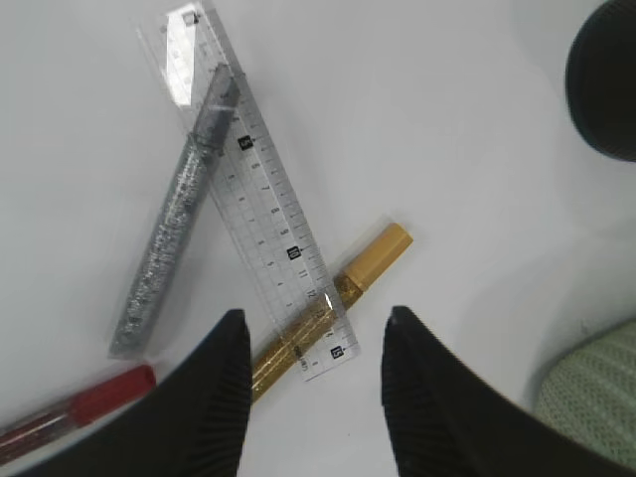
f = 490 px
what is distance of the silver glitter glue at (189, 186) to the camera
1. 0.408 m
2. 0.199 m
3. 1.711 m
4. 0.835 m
2
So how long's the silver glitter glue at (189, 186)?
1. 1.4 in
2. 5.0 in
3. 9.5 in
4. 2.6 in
2
